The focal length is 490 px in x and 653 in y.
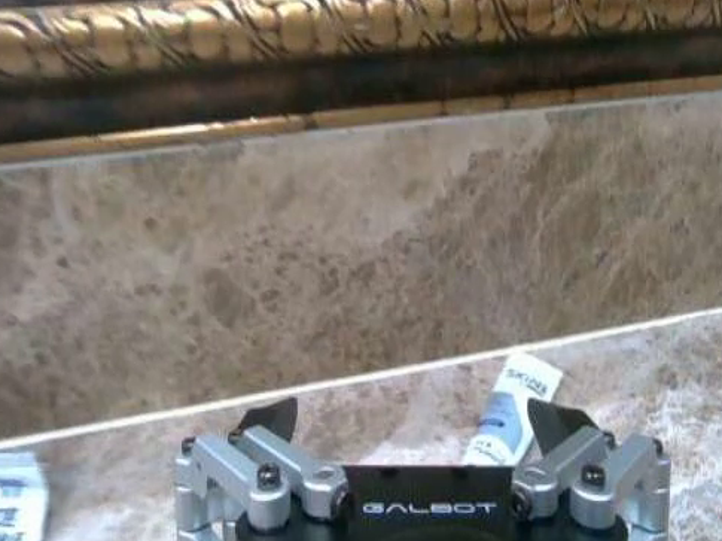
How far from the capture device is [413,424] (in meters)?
0.283

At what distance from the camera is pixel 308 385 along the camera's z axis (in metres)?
0.307

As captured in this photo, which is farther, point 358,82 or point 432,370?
point 432,370

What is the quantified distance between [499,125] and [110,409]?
256 mm

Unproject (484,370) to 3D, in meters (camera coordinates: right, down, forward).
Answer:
(0.079, 0.048, 0.308)

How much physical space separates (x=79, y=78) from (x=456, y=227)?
0.195 metres

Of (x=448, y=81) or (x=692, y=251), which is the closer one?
(x=448, y=81)

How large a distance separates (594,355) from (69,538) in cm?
31.0

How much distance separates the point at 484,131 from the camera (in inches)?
10.29

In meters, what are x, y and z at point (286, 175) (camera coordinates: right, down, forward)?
(-0.039, -0.038, 0.256)

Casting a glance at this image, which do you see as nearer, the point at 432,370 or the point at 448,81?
the point at 448,81

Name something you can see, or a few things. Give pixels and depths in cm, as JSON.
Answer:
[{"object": "blue-marked tube", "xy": [511, 413], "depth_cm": 27.3}]

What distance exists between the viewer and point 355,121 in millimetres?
251

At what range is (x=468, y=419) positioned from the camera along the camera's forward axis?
28.3 cm

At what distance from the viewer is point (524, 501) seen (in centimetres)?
12.4

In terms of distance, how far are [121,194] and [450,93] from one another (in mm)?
172

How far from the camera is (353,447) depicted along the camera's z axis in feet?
0.901

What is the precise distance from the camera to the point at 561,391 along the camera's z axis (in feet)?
0.958
